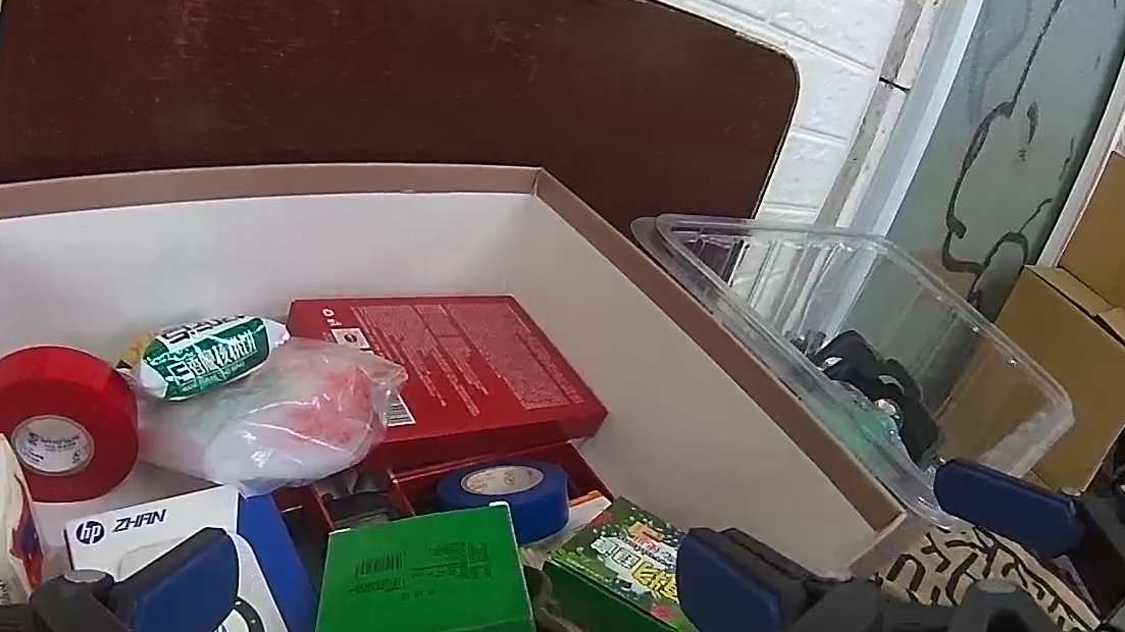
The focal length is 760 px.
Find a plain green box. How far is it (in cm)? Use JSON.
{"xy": [422, 602], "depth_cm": 20.4}
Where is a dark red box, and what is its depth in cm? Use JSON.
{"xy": [491, 385], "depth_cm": 36.4}
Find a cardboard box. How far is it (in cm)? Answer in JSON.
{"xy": [83, 262], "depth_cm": 30.1}
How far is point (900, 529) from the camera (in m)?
0.24
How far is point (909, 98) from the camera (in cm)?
61.0
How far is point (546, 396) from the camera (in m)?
0.37
